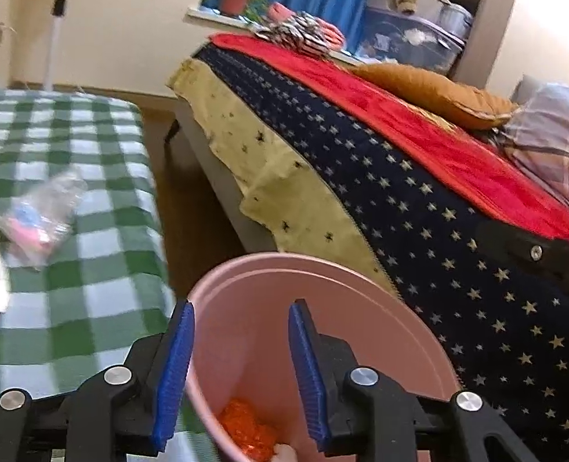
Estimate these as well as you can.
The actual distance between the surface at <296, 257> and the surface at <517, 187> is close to 29.2 centimetres.
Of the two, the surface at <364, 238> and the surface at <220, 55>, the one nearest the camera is the surface at <364, 238>.
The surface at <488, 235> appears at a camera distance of 15.2 centimetres.
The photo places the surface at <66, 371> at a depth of 15.6 centimetres.
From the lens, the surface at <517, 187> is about 37.5 centimetres away.
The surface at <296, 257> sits 35.1 centimetres from the camera.
